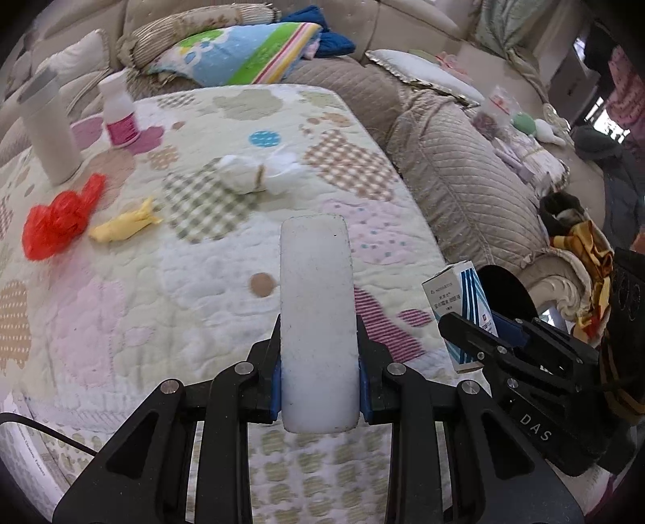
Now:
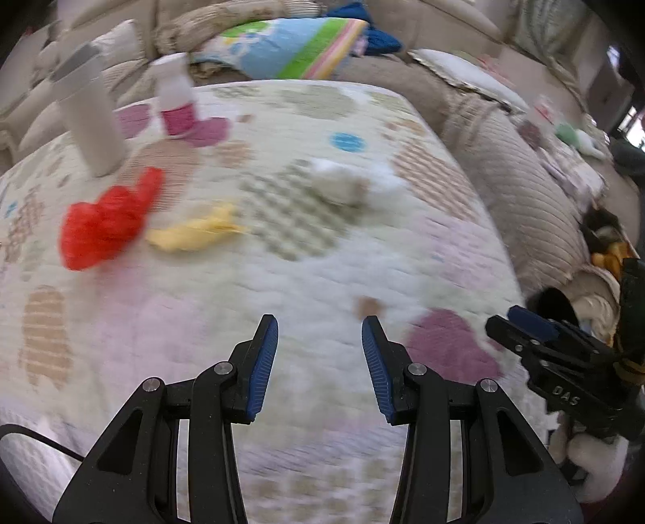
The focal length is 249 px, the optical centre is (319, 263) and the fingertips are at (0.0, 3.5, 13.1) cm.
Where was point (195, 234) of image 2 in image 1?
[122, 227]
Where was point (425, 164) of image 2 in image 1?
[341, 152]
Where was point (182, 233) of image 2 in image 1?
[111, 226]
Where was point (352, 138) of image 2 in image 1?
[270, 134]
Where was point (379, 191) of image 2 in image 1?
[276, 177]
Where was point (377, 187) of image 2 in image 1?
[275, 174]
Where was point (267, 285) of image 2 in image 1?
[174, 265]
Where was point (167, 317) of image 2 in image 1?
[99, 296]
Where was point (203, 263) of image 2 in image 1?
[127, 250]
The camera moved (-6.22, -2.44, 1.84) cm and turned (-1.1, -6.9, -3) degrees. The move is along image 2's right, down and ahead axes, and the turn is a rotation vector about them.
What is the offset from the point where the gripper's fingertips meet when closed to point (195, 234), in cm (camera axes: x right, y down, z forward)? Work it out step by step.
Same point in image 1: (122, 227)
Lens distortion: too large to triangulate
Depth by eye ≈ 17.5 cm
Right of the camera ≈ -9.6 cm
Down from the camera ≈ -2.2 cm
From the fingertips = (right, down, depth) - fingertips = (-9.6, -2.2, 17.5) - (0.0, 3.5, 13.1) = (-9.6, -5.7, 4.4) cm
Between the fingers? no
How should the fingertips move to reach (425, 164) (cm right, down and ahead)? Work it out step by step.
Same point in image 1: (341, 152)
Lens distortion: too large to triangulate
Depth by eye ≈ 28.3 cm
Right of the camera ≈ 13.7 cm
Down from the camera ≈ -12.9 cm
From the fingertips = (right, down, depth) - fingertips = (13.7, -12.9, 28.3) - (0.0, 3.5, 13.1) = (13.7, -16.4, 15.2) cm
Between the fingers? no
